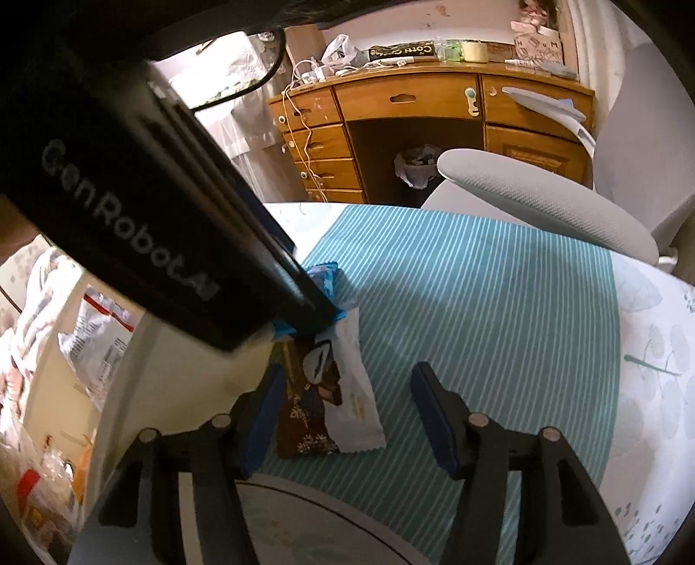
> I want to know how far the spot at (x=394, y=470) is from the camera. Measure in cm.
Around 10.0 centimetres.
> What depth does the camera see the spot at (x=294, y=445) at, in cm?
The camera is 11.6 centimetres from the spot at (x=294, y=445).
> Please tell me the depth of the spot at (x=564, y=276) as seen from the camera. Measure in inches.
I'd say 5.1 inches.
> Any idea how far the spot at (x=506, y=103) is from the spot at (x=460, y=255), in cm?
I get 69.3 centimetres.
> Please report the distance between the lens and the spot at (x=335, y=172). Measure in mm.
I'd estimate 1026 millimetres.
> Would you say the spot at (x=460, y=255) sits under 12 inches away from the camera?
yes
